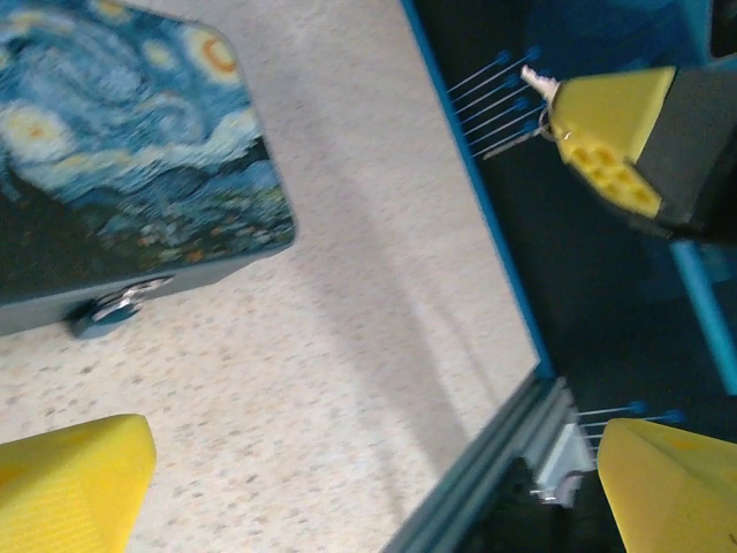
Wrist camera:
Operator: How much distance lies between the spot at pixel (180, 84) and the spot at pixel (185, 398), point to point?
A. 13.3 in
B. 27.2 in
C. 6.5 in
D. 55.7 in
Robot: C. 6.5 in
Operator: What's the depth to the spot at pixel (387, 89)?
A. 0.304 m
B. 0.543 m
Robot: B. 0.543 m
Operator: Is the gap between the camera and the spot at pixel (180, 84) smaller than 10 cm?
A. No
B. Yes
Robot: A. No
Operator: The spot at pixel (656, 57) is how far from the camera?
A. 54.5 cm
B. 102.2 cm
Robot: A. 54.5 cm
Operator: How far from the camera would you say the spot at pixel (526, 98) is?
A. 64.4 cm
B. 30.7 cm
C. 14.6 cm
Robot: A. 64.4 cm
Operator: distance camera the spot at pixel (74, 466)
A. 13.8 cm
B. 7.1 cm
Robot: B. 7.1 cm
